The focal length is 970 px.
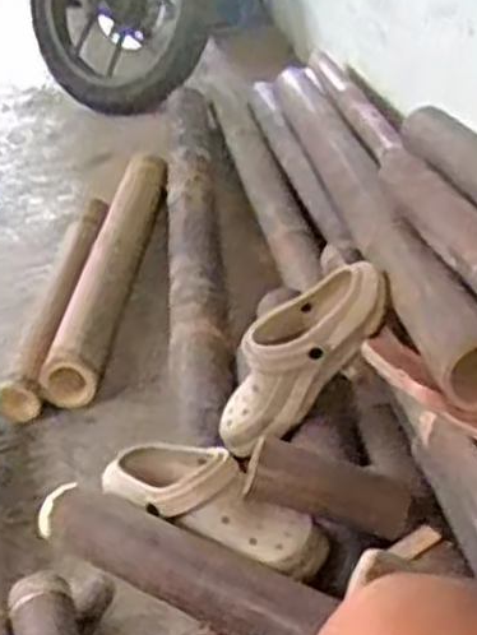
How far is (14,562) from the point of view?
1065 millimetres

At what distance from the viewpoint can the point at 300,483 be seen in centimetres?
86.3

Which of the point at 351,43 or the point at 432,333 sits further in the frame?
the point at 351,43

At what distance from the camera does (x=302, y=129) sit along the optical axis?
155.2cm

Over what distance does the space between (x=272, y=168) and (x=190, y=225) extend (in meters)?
0.253

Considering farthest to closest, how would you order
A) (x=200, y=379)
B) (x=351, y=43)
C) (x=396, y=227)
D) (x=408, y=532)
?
(x=351, y=43) > (x=200, y=379) > (x=396, y=227) > (x=408, y=532)

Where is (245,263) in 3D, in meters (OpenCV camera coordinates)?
(0.012, -0.082, 1.549)

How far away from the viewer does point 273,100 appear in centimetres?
184.0

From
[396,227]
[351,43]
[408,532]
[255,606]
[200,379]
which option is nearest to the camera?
[255,606]

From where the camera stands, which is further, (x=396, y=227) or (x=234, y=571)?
(x=396, y=227)

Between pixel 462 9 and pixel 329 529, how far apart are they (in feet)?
1.882

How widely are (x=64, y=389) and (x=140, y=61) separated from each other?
1146mm

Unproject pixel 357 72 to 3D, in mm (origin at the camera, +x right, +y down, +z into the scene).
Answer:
(204, -410, 1712)

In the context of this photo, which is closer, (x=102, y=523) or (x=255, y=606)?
(x=255, y=606)

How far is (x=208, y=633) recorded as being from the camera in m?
0.823

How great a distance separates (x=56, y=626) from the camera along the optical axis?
3.022ft

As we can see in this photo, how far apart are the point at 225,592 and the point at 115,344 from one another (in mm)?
579

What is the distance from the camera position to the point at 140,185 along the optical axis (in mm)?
1606

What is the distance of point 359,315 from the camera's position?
0.939 meters

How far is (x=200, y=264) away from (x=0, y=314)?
0.337 meters

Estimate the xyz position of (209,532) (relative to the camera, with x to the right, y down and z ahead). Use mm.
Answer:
(-27, 197, 877)

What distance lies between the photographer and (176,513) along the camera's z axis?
2.927 ft

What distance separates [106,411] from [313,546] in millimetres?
492
